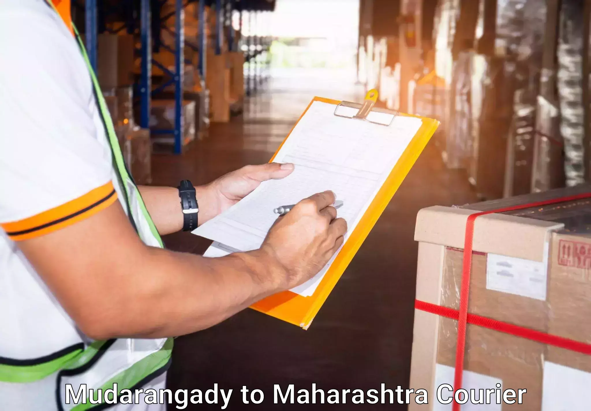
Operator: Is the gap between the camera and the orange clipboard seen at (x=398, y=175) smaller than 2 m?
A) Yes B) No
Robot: A
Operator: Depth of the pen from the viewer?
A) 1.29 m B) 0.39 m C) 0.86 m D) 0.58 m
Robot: A
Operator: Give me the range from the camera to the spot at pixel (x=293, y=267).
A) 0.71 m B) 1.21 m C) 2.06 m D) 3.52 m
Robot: B
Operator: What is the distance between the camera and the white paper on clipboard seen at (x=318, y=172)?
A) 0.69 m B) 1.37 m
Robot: B
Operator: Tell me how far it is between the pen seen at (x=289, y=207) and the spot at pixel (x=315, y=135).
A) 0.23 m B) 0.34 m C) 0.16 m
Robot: C
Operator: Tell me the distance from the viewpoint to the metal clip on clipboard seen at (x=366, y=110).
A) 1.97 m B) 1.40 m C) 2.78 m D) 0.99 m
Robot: B
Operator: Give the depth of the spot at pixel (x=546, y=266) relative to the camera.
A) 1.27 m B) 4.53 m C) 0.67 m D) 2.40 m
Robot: A
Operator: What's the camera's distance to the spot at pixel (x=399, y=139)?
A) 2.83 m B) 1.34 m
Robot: B
